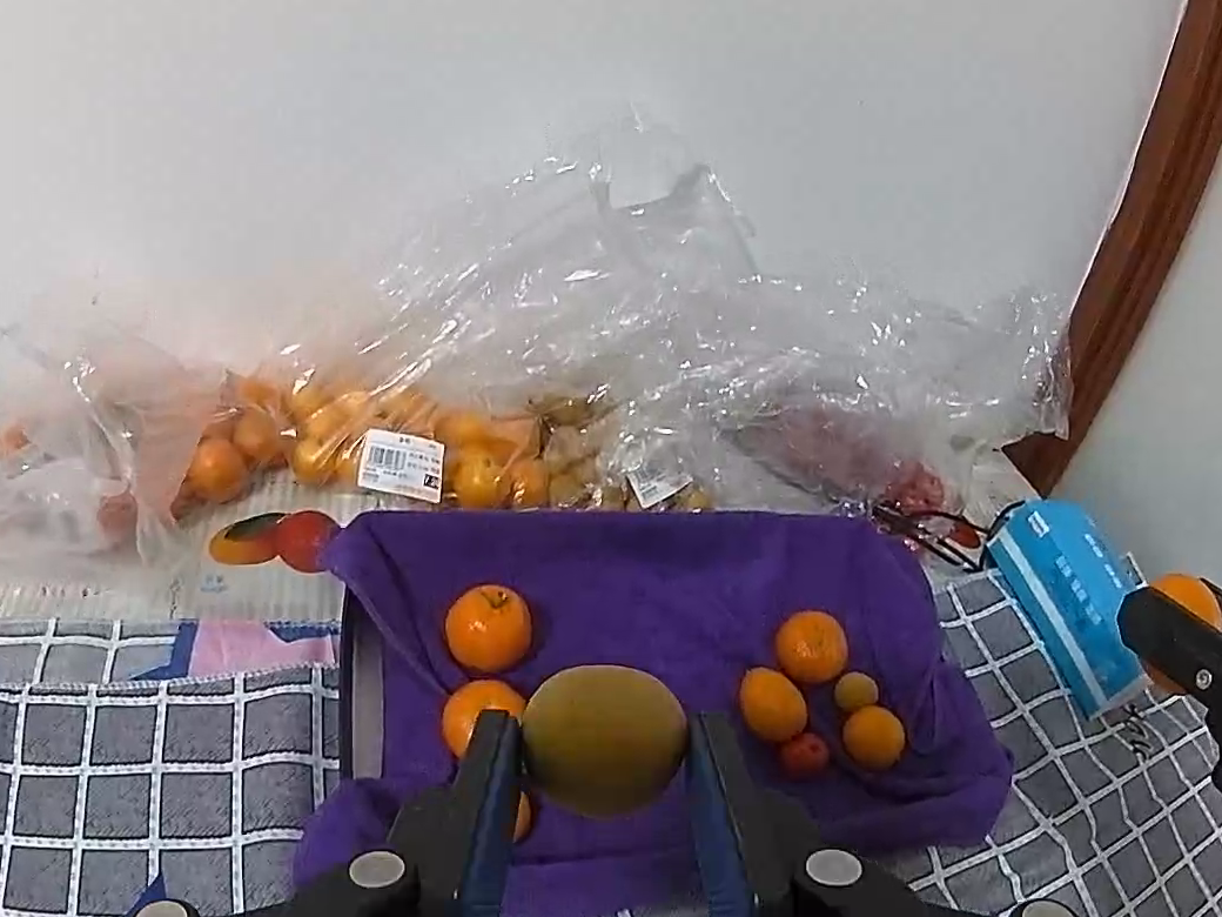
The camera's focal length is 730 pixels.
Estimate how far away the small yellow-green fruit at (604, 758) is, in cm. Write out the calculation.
Real size: about 2.5 cm
Opposite edges: (604, 666), (604, 816)
Size in the image = 816 - 666 = 150 px
Distance = focal length * real size / size in the image = 730 * 2.5 / 150 = 12.2 cm
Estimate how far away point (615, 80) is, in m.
0.386
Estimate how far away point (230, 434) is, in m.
0.422
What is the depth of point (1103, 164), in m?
0.480
